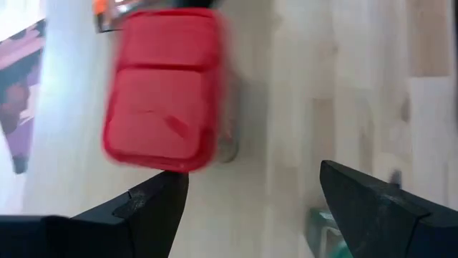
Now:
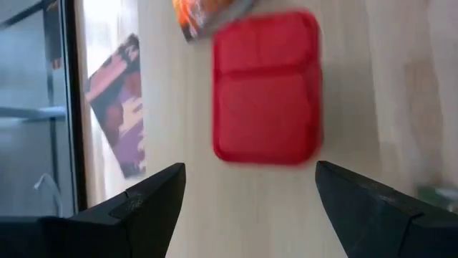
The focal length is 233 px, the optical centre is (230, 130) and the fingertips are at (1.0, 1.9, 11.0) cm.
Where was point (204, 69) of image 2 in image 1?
[111, 63]
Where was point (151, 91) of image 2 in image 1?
[51, 80]
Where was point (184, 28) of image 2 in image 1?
[98, 16]
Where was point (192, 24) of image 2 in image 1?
[107, 14]
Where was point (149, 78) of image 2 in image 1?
[52, 65]
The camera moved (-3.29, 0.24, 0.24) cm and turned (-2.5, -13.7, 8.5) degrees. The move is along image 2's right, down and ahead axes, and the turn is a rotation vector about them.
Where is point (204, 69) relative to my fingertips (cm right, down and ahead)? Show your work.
In image 1: (111, 63)
Lens distortion: small
With the camera's turn undone = (111, 63) rotated by (2.5, 13.7, -8.5) degrees = (165, 71)
Disparity in x = 165 − 204 = -39 px
Pixels from centre = 165 − 230 = -65 px
Depth = (focal length × move right − pixels from centre × move ahead) ÷ disparity = (233 × (-3.29) − (-65) × 0.24) ÷ (-39) = (-766.57 − (-15.6)) ÷ (-39) = -750.97 ÷ (-39) = 19.3 cm
Right of the camera = (x − centre x) × depth ÷ focal length = (204 − 230) × 19.3 ÷ 233 = -2.2 cm
Down from the camera = (y − centre y) × depth ÷ focal length = (69 − 130) × 19.3 ÷ 233 = -5.1 cm
Offset = (right, down, depth) − fingertips = (-2.2, -5.1, 19.3) − (1.0, 1.9, 11.0) = (-3.2, -7.0, 8.3) cm
Between the fingers? no
